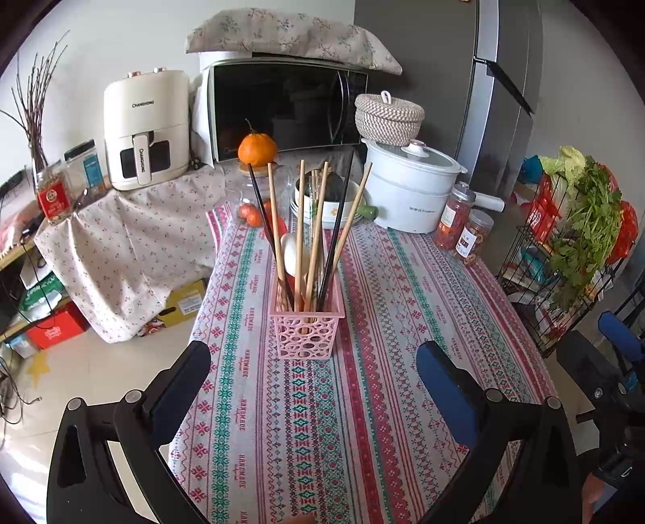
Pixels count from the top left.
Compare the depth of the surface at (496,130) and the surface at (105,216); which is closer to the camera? The surface at (105,216)
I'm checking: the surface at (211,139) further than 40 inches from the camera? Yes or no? No
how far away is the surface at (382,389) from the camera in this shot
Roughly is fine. 11 inches
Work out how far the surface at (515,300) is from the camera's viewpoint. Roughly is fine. 21 inches
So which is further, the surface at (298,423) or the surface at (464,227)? The surface at (464,227)
